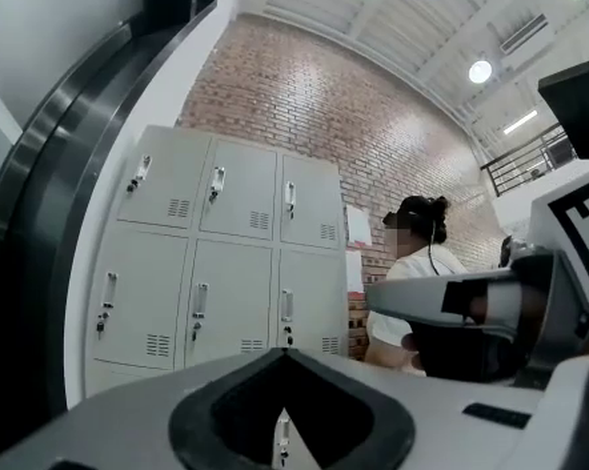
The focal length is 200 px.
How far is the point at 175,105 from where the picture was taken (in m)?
1.053

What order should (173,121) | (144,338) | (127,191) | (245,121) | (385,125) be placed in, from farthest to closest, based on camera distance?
1. (385,125)
2. (245,121)
3. (173,121)
4. (127,191)
5. (144,338)

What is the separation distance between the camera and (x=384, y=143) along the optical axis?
2.041m

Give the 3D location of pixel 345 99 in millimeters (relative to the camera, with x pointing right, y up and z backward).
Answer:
(580, 1527, -2038)

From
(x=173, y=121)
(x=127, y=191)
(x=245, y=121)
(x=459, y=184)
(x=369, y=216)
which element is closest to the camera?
(x=127, y=191)

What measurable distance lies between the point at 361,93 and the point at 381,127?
566mm

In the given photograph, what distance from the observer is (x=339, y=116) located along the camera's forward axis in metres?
1.848

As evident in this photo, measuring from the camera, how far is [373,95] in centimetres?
240.1

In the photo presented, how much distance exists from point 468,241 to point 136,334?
3.431 meters

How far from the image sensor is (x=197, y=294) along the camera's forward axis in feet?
1.816

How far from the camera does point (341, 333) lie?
2.277 feet

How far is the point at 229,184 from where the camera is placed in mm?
718

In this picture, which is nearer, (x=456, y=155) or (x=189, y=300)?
(x=189, y=300)

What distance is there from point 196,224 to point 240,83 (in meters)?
1.530

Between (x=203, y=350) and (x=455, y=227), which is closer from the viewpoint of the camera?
(x=203, y=350)

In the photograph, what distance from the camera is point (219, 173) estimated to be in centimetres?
71.5

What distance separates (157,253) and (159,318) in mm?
201

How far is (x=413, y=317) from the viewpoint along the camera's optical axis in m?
0.113

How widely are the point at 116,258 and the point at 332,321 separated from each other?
764 mm

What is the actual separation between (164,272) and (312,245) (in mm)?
525

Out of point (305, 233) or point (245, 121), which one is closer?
point (305, 233)

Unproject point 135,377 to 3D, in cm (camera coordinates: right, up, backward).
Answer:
(-45.8, -40.3, -39.3)

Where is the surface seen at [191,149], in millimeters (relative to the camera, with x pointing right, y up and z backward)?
(-392, 338, -700)
